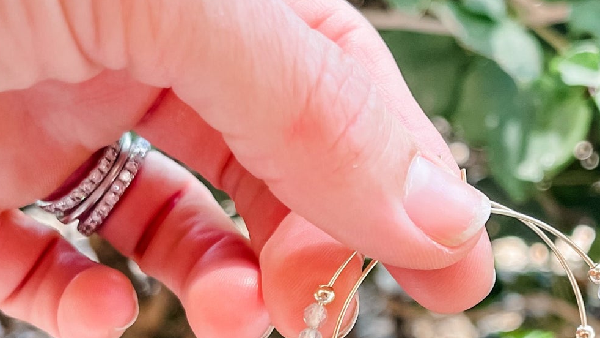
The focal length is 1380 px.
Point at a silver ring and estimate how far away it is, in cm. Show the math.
Pixel: (100, 185)
Opposite edges: (65, 223), (145, 138)
Size in the image = sqrt((145 - 65)^2 + (223 - 138)^2) = 117 px
Actual size ≈ 1.7 cm
Distance from the camera = focal length * actual size / size in the image = 1380 * 1.7 / 117 = 20.1 cm
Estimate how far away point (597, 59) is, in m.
0.21
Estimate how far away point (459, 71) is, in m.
0.22
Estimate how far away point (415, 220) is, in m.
0.17
